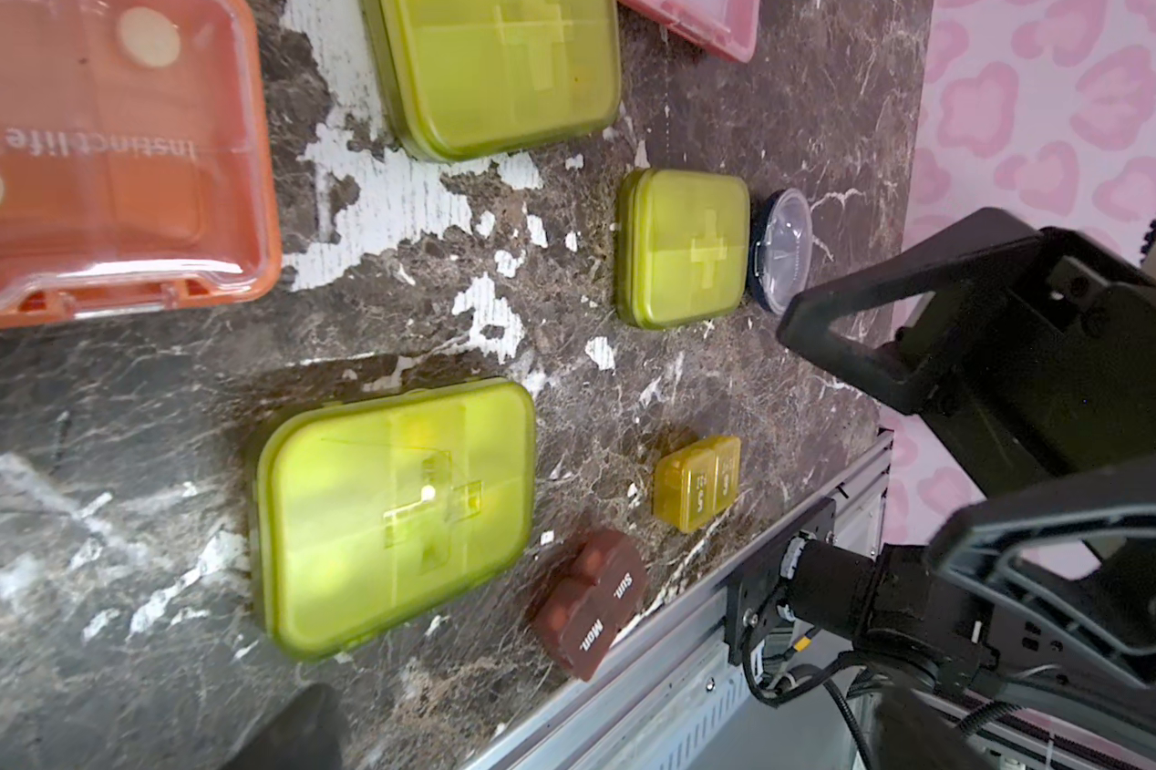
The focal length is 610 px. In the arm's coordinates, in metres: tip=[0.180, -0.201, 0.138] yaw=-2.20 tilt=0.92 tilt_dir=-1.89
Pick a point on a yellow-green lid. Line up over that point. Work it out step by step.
Yellow-green lid: pixel (391, 482)
Spot straight below the gripper: (279, 513)
Gap right in the picture ~ 0.032 m
Gap up in the picture ~ -0.001 m
Picture right, in the arm's axes = (cos(yaw), sin(yaw)) = (cos(-2.20), sin(-2.20)) = (-0.589, -0.808)
Picture up, in the arm's axes = (-sin(yaw), cos(yaw)) = (0.808, -0.589)
Move = gap right * picture right + gap up * picture up = 0.032 * (-0.589, -0.808) + (-0.001) * (0.808, -0.589) = (-0.020, -0.025) m
Target = tip + move = (0.180, -0.201) + (-0.020, -0.025) = (0.160, -0.226) m
Distance to move = sqrt((-0.020)**2 + (-0.025)**2) = 0.032 m
Lined up before moving (within 0.02 m)? 0.032 >= 0.02, so no
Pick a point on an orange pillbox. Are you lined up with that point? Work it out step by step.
Orange pillbox: pixel (38, 68)
Spot straight below the gripper: (279, 513)
Gap right in the picture ~ -0.032 m
Gap up in the picture ~ 0.098 m
Picture right, in the arm's axes = (cos(yaw), sin(yaw)) = (cos(-2.20), sin(-2.20)) = (-0.589, -0.808)
Picture up, in the arm's axes = (-sin(yaw), cos(yaw)) = (0.808, -0.589)
Move = gap right * picture right + gap up * picture up = -0.032 * (-0.589, -0.808) + 0.098 * (0.808, -0.589) = (0.098, -0.032) m
Target = tip + move = (0.180, -0.201) + (0.098, -0.032) = (0.278, -0.233) m
Distance to move = sqrt(0.098**2 + (-0.032)**2) = 0.103 m
Lined up (within 0.02 m)? 0.103 >= 0.02, so no
